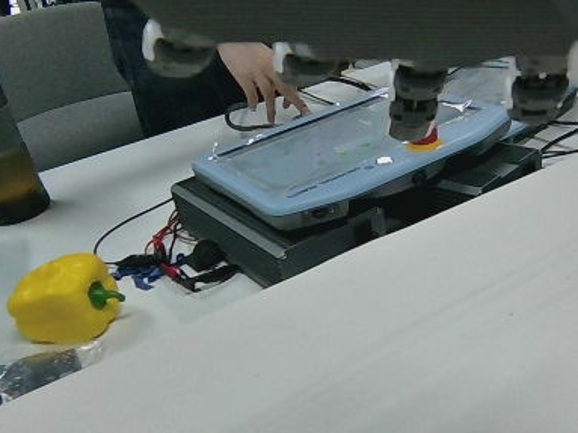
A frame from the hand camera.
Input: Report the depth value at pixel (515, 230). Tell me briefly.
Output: The distance from the camera to pixel (515, 230) is 51cm.
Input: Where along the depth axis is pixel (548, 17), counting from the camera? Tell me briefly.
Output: Pixel (548, 17) is at a depth of 9cm.
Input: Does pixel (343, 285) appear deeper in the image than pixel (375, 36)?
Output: Yep.
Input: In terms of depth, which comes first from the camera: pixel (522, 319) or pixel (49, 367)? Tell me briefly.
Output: Pixel (522, 319) and pixel (49, 367) differ in depth, and the closer of them is pixel (522, 319).
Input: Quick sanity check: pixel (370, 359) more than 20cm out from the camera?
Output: Yep.
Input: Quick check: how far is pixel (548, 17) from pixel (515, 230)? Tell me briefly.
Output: The vector from pixel (548, 17) to pixel (515, 230) has a length of 45cm.
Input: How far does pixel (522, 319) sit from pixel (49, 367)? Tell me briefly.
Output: The distance of pixel (49, 367) from pixel (522, 319) is about 39cm.
